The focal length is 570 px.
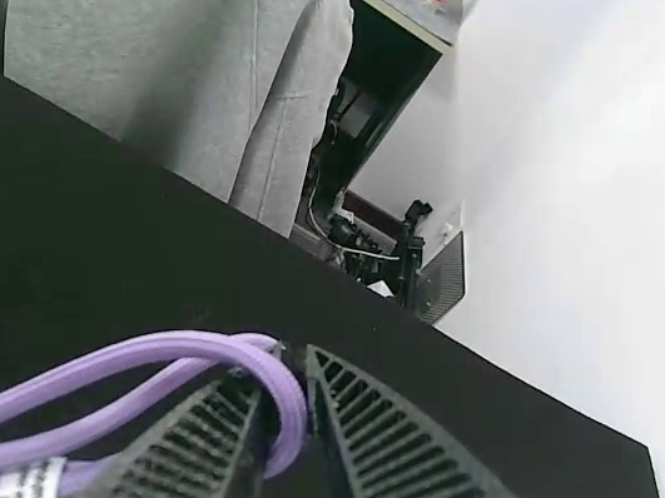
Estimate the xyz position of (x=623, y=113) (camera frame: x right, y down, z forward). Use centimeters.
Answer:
(54.8, -25.6, 107.7)

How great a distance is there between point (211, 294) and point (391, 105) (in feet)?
4.571

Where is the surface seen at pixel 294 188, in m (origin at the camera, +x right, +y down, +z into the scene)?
(-0.050, -0.080, 0.751)

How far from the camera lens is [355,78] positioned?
1.745 metres

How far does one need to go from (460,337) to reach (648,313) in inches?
17.95

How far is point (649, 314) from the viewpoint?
2.424 ft

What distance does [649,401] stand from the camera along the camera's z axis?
26.02 inches

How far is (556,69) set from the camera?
143.3 cm

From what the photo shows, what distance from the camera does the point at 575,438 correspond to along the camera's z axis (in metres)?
0.589

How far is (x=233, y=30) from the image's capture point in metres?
0.641

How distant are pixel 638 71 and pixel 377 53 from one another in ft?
2.544

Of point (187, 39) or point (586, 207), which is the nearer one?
point (187, 39)

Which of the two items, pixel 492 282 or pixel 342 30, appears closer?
pixel 342 30

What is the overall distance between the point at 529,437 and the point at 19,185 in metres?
0.515

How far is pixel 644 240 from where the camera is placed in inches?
32.55

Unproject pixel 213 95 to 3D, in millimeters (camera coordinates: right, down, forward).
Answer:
(-143, -185, 686)

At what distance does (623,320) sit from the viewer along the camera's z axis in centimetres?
77.4

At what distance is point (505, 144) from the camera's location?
4.879ft

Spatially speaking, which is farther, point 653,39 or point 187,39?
point 653,39

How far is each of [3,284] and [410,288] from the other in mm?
1209

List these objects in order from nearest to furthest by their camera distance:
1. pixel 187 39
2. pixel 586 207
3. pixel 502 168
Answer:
pixel 187 39 → pixel 586 207 → pixel 502 168

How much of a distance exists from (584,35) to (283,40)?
104.0 cm

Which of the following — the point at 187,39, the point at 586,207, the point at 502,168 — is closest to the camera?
the point at 187,39
